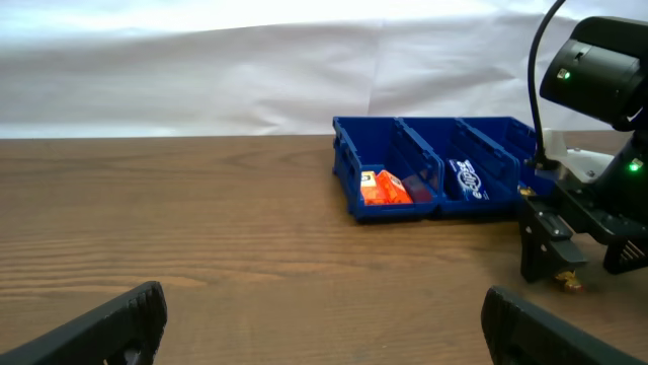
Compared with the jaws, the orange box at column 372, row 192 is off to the right.
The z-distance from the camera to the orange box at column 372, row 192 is 41cm.
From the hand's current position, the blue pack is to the right.
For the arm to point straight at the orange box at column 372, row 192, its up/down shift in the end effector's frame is 12cm down.
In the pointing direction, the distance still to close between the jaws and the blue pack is 32cm.
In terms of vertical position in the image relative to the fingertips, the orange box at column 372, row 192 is further up.
